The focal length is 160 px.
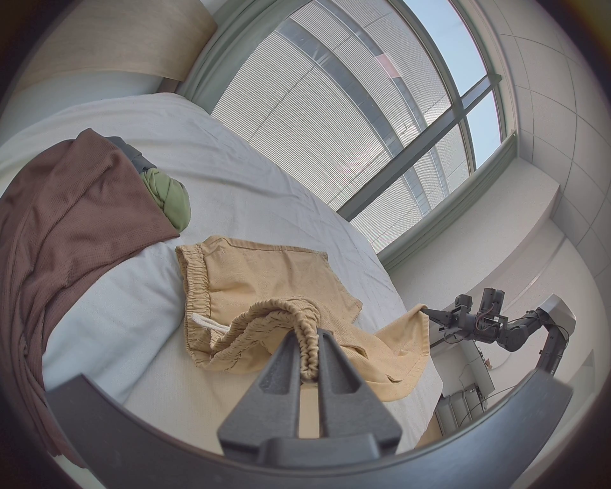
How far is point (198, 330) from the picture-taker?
0.139 meters

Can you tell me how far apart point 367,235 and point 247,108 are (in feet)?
5.026

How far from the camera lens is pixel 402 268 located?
182.1 centimetres

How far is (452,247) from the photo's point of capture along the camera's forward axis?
4.902 feet

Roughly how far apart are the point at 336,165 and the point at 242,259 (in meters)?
1.217

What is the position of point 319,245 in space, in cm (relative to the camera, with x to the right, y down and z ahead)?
(5.8, 0.0, 62.3)

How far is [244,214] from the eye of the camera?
0.403m

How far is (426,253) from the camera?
168.5cm

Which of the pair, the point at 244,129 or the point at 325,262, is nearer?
the point at 325,262

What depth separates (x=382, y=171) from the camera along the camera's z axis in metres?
1.315

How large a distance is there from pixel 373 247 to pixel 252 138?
1585mm

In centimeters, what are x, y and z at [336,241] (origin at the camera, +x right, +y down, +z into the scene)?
(16.3, -2.1, 82.1)

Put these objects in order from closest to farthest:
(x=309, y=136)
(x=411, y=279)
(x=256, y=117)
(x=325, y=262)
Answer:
(x=325, y=262) < (x=256, y=117) < (x=309, y=136) < (x=411, y=279)

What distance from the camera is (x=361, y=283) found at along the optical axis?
0.681 m

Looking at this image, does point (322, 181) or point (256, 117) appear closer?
point (256, 117)

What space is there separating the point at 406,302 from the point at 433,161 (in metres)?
1.508

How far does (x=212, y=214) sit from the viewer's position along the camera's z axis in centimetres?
32.2

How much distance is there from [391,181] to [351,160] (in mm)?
400

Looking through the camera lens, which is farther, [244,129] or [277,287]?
[244,129]

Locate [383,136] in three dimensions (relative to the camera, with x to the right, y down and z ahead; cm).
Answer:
(64.6, -88.5, 110.9)

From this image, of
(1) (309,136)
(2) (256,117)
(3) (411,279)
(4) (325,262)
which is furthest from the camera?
(3) (411,279)

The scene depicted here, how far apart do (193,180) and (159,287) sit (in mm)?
289

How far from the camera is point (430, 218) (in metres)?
1.504
